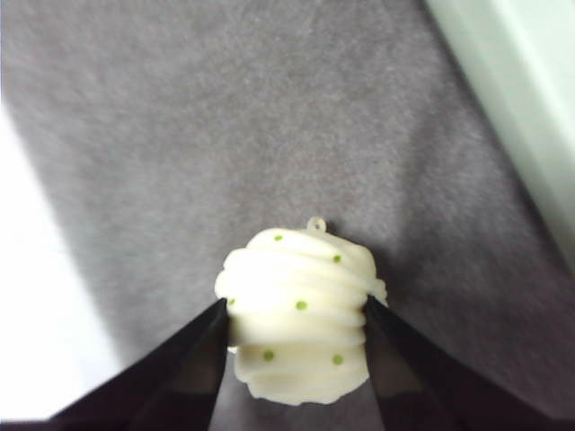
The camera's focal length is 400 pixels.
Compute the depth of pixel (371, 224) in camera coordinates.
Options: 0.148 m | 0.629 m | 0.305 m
0.148 m
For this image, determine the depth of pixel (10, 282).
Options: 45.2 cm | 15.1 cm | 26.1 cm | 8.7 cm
15.1 cm
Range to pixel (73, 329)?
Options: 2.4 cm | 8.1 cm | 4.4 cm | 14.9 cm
14.9 cm
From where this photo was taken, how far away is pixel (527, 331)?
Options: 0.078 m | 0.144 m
0.144 m
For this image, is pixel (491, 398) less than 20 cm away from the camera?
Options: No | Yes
Yes
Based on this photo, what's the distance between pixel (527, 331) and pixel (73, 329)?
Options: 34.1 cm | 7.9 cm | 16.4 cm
16.4 cm
